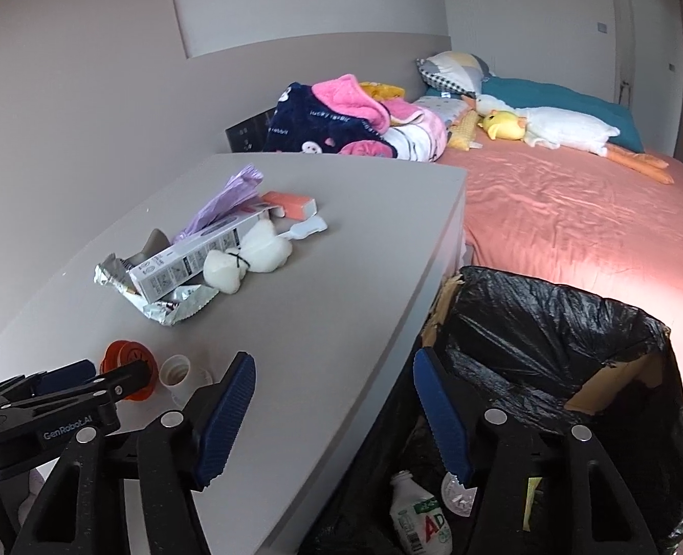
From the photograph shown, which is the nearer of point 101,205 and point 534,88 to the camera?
point 101,205

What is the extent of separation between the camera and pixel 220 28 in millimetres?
464

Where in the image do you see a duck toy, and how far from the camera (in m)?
[565,130], 1.047 m

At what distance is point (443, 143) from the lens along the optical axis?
94.6 centimetres

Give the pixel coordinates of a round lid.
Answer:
(457,491)

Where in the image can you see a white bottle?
(419, 522)

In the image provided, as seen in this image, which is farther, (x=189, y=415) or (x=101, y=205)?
(x=101, y=205)

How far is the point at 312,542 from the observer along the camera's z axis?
16.8cm

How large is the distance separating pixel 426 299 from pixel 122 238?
41.3cm

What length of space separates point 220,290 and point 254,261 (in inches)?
1.45

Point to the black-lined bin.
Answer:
(539, 342)

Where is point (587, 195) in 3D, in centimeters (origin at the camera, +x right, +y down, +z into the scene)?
(83.2, -27.7, 79.5)

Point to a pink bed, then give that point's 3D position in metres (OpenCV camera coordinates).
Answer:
[590, 220], at (0.738, -0.168, 0.702)

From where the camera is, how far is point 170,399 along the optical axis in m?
0.180

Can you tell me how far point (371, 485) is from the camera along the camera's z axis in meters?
0.235

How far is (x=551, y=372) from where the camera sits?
0.364m

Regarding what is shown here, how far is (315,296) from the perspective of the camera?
236 mm

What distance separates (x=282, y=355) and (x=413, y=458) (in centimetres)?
29.0

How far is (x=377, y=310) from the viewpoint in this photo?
0.718ft

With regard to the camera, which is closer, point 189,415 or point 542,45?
point 189,415

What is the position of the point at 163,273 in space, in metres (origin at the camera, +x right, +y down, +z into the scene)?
(-0.146, -0.003, 0.228)

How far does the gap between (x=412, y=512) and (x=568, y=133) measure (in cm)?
153.4
